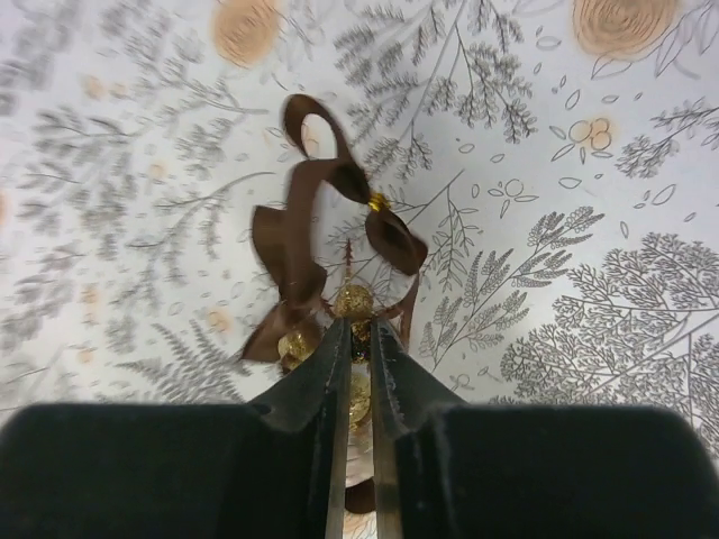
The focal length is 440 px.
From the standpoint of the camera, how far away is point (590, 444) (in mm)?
32

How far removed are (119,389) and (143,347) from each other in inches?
1.43

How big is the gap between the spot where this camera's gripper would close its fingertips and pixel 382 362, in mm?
46

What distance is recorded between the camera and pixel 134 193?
0.872 ft

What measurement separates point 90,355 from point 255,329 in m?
0.128

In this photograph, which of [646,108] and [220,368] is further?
[220,368]

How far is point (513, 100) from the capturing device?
0.202 m

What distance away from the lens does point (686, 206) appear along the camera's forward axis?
18.7 cm

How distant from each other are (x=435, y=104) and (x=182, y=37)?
150 millimetres

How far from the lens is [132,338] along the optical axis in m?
0.278

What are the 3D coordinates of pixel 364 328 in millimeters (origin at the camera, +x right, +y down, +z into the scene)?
(0, 18, 146)

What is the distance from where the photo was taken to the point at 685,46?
181mm

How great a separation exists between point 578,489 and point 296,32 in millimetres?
247

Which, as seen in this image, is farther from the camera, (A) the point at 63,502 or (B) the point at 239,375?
(B) the point at 239,375

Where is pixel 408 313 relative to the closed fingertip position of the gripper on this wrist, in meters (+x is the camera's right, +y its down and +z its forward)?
(0.025, 0.001, 0.077)

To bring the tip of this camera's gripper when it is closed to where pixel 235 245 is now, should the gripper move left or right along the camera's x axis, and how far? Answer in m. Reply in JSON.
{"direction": "left", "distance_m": 0.071}

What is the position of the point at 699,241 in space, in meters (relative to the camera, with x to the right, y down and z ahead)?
(0.145, -0.014, 0.188)

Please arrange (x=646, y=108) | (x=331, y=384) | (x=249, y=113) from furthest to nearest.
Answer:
(x=249, y=113), (x=646, y=108), (x=331, y=384)

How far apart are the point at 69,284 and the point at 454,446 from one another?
0.323m

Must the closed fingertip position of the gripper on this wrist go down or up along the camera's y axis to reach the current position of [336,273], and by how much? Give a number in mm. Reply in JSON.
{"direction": "up", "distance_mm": 20}

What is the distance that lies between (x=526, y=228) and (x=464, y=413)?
18.8cm

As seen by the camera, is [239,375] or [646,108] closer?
[646,108]

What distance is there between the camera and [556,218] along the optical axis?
0.664 ft

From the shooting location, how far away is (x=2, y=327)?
30.9cm

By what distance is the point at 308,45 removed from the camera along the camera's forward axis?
22.6 cm

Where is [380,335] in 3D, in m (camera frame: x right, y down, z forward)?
(0.005, 0.017, 0.124)

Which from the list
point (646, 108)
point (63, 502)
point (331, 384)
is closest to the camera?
point (63, 502)
